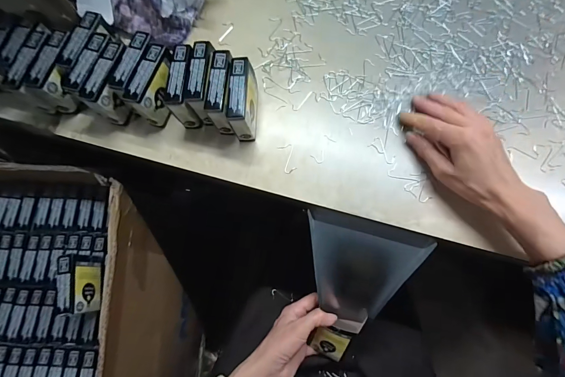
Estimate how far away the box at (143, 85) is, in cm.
35.6
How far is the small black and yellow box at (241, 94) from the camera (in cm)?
35.0
